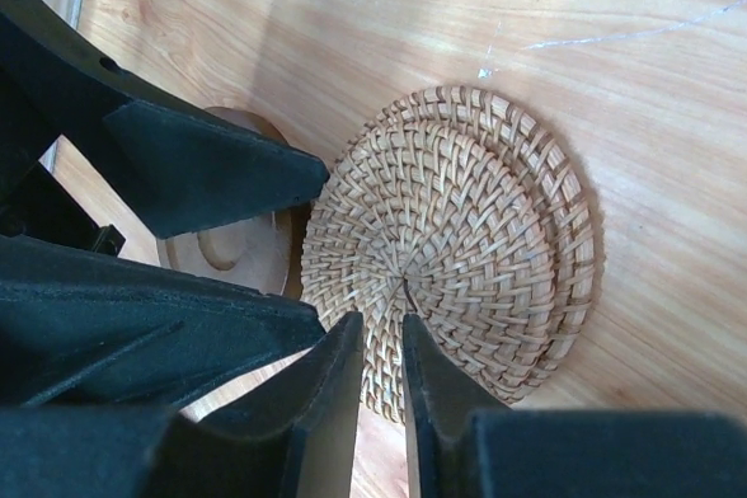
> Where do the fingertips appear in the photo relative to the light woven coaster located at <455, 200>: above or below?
below
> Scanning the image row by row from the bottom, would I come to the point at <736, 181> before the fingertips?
no
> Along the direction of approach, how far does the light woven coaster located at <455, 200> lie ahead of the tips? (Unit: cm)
around 2.7 cm
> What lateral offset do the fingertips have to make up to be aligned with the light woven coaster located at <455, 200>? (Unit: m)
right by 0.022 m
